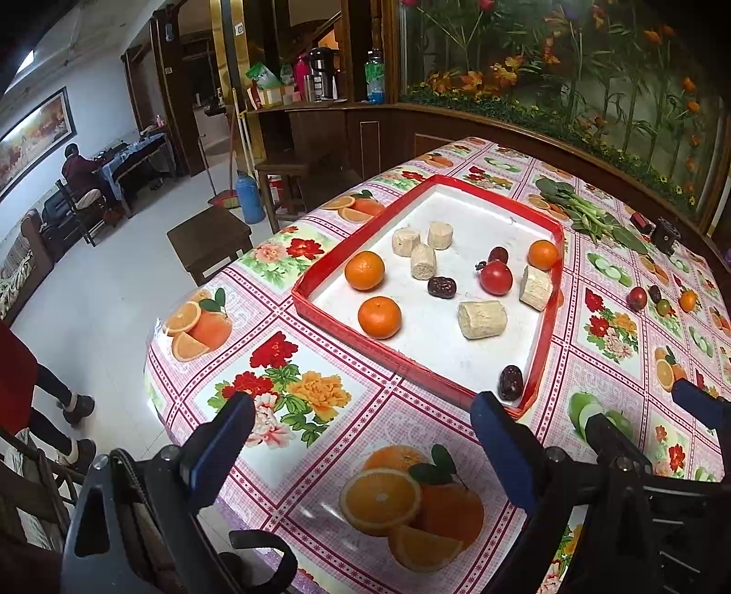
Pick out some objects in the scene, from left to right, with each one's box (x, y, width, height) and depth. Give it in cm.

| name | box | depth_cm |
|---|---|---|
| orange tangerine | [163, 301, 38, 35] | 23.9 |
| orange tangerine | [171, 332, 38, 30] | 21.8 |
| orange tangerine | [189, 311, 44, 39] | 23.1 |
| red and white tray | [292, 175, 272, 243] | 21.5 |
| orange tangerine | [321, 196, 34, 14] | 35.8 |
| orange tangerine | [338, 207, 34, 16] | 33.8 |
| orange tangerine | [339, 468, 82, 68] | 14.1 |
| orange tangerine | [363, 445, 67, 27] | 16.3 |
| beige cylindrical piece | [392, 227, 28, 30] | 27.6 |
| beige cylindrical piece | [410, 243, 27, 37] | 24.9 |
| orange tangerine | [411, 483, 73, 66] | 13.5 |
| beige cylindrical piece | [427, 222, 26, 28] | 28.2 |
| dark red date | [427, 276, 30, 23] | 24.0 |
| beige cylindrical piece | [457, 300, 51, 39] | 20.1 |
| red tomato | [479, 260, 34, 36] | 23.5 |

